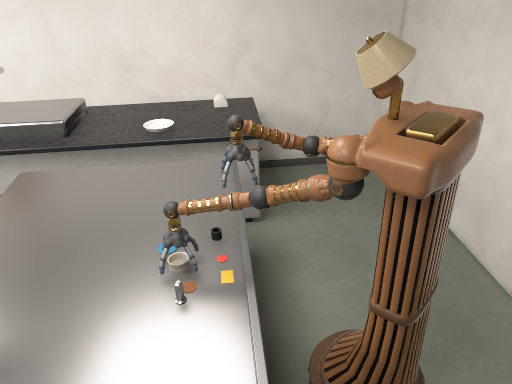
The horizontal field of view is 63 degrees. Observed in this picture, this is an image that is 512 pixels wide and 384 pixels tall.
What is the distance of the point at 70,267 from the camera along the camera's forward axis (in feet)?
6.767

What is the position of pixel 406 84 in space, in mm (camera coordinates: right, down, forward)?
(1615, -1154, 4472)

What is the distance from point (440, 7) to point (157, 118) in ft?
8.979

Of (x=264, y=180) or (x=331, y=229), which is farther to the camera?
(x=264, y=180)

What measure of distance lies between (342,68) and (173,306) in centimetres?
359.0

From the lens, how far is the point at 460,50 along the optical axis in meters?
3.445

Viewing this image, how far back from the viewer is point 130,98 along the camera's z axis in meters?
4.512

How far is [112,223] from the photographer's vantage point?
240.4 cm

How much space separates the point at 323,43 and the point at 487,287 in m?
2.835

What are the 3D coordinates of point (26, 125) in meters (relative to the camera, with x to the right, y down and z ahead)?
(-1.897, -0.550, 3.445)

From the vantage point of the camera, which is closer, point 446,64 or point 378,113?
point 446,64

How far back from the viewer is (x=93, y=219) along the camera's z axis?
8.031 ft

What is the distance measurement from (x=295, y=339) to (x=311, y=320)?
0.673ft

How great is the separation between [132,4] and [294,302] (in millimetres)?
3204

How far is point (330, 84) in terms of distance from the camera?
4660 millimetres

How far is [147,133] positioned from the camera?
11.674ft

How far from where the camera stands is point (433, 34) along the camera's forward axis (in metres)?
3.849

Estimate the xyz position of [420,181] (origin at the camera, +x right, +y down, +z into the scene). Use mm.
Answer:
(491, -31, 1245)

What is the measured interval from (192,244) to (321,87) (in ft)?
10.315

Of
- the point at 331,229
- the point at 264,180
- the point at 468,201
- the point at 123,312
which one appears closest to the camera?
the point at 123,312

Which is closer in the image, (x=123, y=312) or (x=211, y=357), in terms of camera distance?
(x=211, y=357)

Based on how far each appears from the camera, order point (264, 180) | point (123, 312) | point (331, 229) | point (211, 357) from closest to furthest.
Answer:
point (211, 357) → point (123, 312) → point (331, 229) → point (264, 180)

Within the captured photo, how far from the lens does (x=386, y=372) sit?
1838mm
